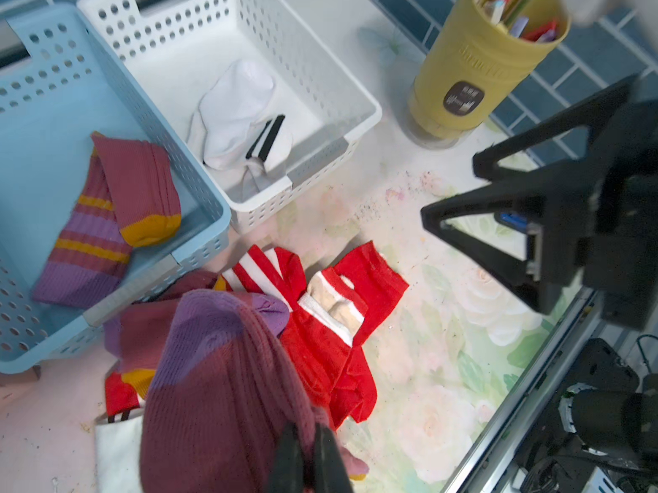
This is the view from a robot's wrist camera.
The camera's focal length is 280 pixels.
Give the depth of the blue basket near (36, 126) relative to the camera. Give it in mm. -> Maybe 312 millimetres.
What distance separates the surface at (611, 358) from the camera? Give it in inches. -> I'd estimate 15.6 inches.
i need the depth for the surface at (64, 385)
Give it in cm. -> Estimated at 24.6 centimetres.
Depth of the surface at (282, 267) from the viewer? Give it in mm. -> It's 319 millimetres away.
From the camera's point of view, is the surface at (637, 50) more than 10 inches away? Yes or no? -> yes
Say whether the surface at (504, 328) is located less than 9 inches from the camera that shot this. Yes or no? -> no
